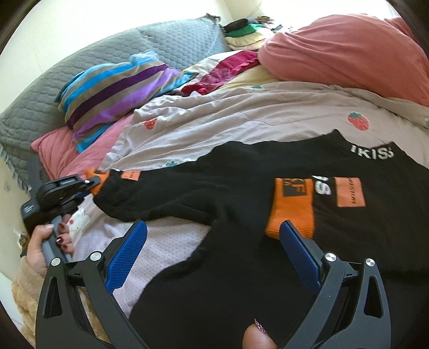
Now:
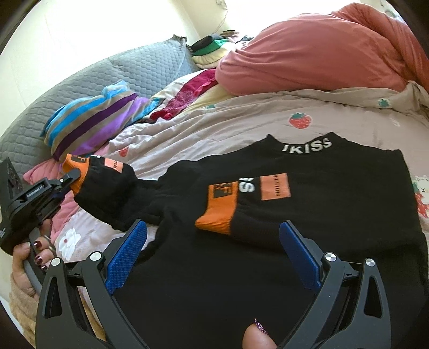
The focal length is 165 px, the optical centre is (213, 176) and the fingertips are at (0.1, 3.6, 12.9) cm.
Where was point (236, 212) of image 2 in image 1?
[316, 220]
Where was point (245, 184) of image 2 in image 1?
[321, 185]
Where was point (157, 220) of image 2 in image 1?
[203, 217]
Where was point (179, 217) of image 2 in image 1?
[237, 217]
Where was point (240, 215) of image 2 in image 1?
[321, 223]
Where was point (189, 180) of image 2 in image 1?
[247, 168]
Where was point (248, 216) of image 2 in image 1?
[328, 226]
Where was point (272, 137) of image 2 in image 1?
[339, 133]
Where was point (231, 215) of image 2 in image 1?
[312, 223]
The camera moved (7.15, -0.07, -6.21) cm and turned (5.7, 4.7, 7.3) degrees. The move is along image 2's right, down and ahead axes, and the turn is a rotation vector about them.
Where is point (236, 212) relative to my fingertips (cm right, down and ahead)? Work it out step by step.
In image 1: (316, 220)
Lens distortion: too large to triangulate
Estimated depth ≈ 20.8 cm
Right of the camera ≈ 3.0 cm
Down from the camera ≈ 4.7 cm
From the fingertips = (right, down, depth) - fingertips = (3.0, 4.7, 20.8) - (0.1, 3.6, 12.9) = (2.9, 1.1, 7.9) cm
Would closing now pinch that exact spot? no
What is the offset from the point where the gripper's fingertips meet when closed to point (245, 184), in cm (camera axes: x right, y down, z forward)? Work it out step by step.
In image 1: (321, 185)
Lens distortion: too large to triangulate
Estimated depth ≈ 24.3 cm
Right of the camera = (x - centre x) · depth / focal length = (245 - 213) · 24.3 / 165 = 4.7 cm
Down from the camera = (y - centre y) · depth / focal length = (184 - 176) · 24.3 / 165 = 1.2 cm
From the fingertips = (right, down, depth) - fingertips = (4.7, 1.2, 24.3) - (0.1, 3.6, 12.9) = (4.6, -2.4, 11.4) cm
Would closing now pinch that exact spot? no
